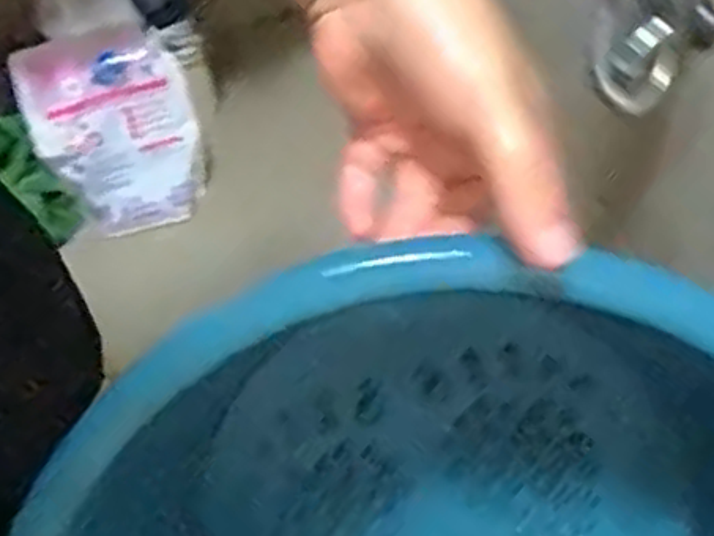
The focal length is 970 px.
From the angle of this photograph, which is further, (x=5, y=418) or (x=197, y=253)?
(x=197, y=253)

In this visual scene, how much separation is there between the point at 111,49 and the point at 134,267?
38.9 centimetres

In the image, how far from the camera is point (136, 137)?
3.981 feet

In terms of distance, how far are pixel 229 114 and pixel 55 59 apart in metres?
0.320

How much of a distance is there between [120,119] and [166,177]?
0.322 feet

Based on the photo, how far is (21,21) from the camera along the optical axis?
1.211m

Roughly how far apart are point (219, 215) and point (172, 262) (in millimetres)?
99

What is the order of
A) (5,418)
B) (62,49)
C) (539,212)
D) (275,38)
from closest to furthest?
1. (539,212)
2. (5,418)
3. (62,49)
4. (275,38)

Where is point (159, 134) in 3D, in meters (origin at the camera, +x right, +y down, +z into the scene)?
(-0.248, -0.168, 1.230)

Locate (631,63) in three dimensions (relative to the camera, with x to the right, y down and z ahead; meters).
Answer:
(0.178, -0.132, 0.625)

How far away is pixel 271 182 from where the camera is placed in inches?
56.78

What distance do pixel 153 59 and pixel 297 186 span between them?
325 millimetres

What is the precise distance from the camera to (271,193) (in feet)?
4.736

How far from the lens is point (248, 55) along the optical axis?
141.3 cm

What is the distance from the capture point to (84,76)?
1171mm

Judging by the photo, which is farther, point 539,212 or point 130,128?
point 130,128

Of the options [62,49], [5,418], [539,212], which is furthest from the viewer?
[62,49]

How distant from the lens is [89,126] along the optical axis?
1182mm

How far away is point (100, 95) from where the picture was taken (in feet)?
3.864

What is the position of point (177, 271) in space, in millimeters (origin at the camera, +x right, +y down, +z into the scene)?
(-268, 6, 1461)

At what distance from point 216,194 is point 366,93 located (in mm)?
1113

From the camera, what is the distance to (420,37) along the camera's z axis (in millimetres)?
315

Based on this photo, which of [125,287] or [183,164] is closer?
[183,164]
